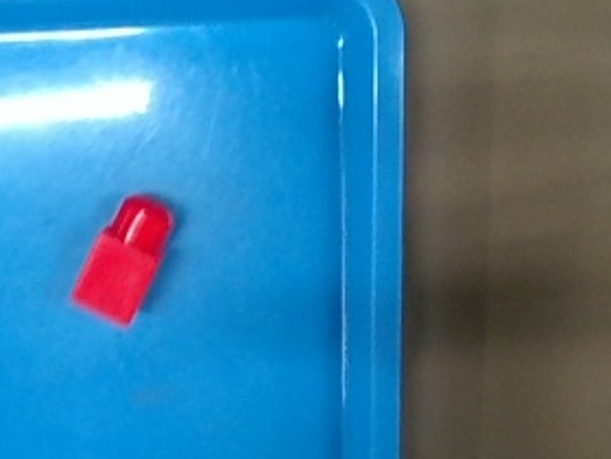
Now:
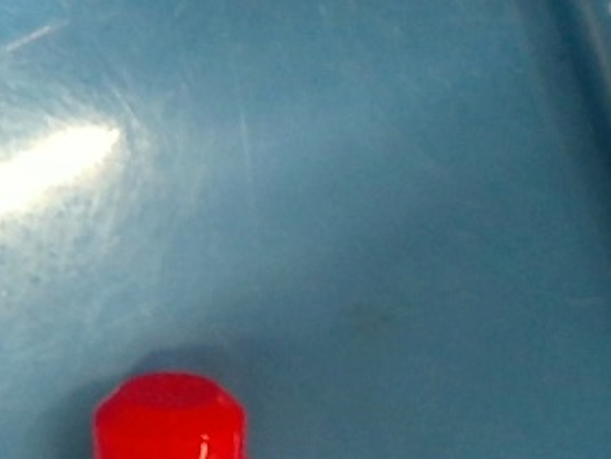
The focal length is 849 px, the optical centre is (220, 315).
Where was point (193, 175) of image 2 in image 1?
[186, 129]
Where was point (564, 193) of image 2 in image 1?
[313, 189]
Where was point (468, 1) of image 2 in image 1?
[303, 109]
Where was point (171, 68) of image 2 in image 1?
[194, 89]
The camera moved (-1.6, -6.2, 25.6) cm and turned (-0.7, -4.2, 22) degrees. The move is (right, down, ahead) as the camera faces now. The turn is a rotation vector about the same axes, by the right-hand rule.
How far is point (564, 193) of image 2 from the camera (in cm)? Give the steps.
In image 1: (313, 189)
Lens distortion: small
With the camera's turn undone = (313, 189) rotated by (0.7, 4.2, -22) degrees = (319, 140)
Disparity in x = 319 - 564 = -245 px
Pixels from centre = 319 - 220 = 99 px
Depth = (focal length * move right - pixels from centre * move ahead) / disparity = (849 * (-1.6) - 99 * 25.6) / (-245) = (-1358.4 - 2534.4) / (-245) = -3892.8 / (-245) = 15.9 cm
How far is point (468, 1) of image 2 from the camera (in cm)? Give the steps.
In image 1: (303, 109)
Lens distortion: small
With the camera's turn undone = (303, 109) rotated by (0.7, 4.2, -22) degrees = (279, 69)
Disparity in x = 279 - 468 = -189 px
Pixels from centre = 279 - 220 = 59 px
Depth = (focal length * move right - pixels from centre * move ahead) / disparity = (849 * (-1.6) - 59 * 25.6) / (-189) = (-1358.4 - 1510.4) / (-189) = -2868.8 / (-189) = 15.2 cm
